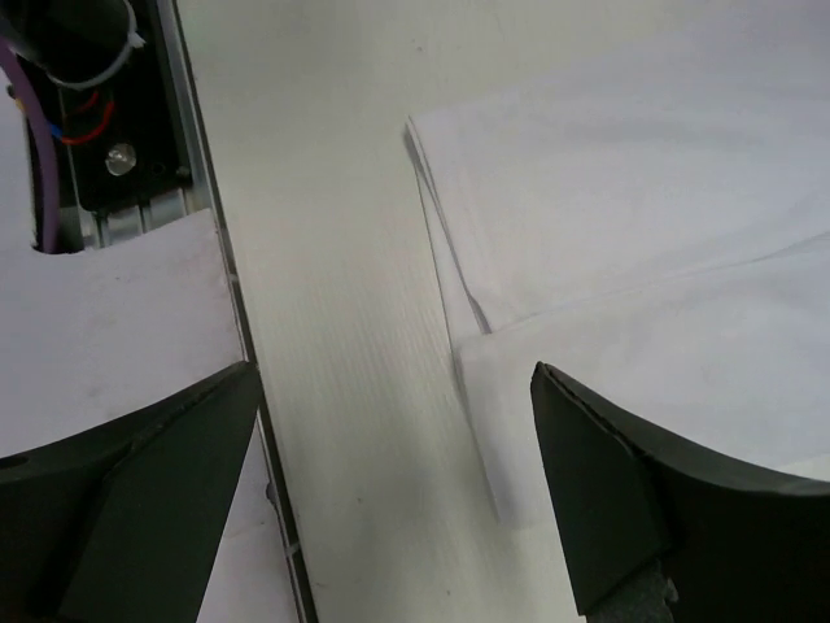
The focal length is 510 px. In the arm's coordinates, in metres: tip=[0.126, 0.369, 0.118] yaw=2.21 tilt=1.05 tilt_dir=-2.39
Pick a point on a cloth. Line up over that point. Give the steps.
Cloth: pixel (627, 207)
Spot straight below the gripper: (442, 384)
Error right in the picture ≈ 0.090 m
Error up in the picture ≈ 0.084 m
Picture right, in the arm's axes = (cos(yaw), sin(yaw)) = (cos(2.21), sin(2.21)) = (-0.597, 0.803)
Picture up, in the arm's axes = (-sin(yaw), cos(yaw)) = (-0.803, -0.597)
Move = error right × picture right + error up × picture up = 0.090 × (-0.597, 0.803) + 0.084 × (-0.803, -0.597) = (-0.121, 0.022) m
Goal = tip + move = (0.126, 0.369) + (-0.121, 0.022) = (0.005, 0.391) m
Distance to move = √((-0.121)² + 0.022²) = 0.123 m
Already lined up (within 0.02 m)? 0.123 ≥ 0.02, so no
